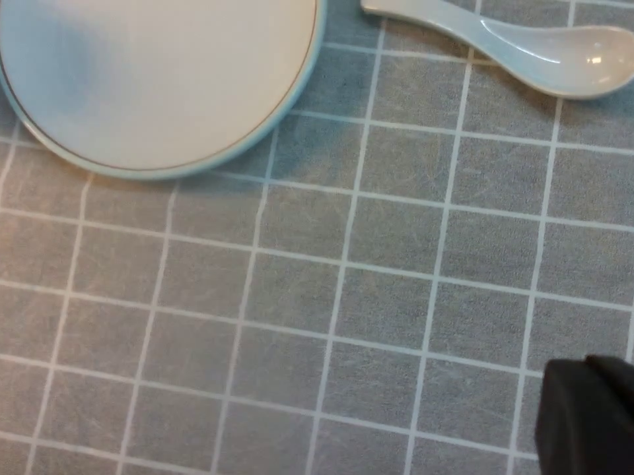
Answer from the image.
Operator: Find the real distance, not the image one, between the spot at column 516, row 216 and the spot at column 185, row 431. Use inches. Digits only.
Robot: 7.9
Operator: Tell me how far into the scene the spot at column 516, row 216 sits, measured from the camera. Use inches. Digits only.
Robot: 11.6
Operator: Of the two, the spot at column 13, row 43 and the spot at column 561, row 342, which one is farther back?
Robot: spot at column 13, row 43
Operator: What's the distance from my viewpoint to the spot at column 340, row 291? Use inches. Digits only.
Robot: 12.1
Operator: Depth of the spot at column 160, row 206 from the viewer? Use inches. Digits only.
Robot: 13.0
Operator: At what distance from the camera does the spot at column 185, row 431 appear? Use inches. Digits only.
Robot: 12.3
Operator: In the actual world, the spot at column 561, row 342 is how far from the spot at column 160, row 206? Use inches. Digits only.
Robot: 8.6
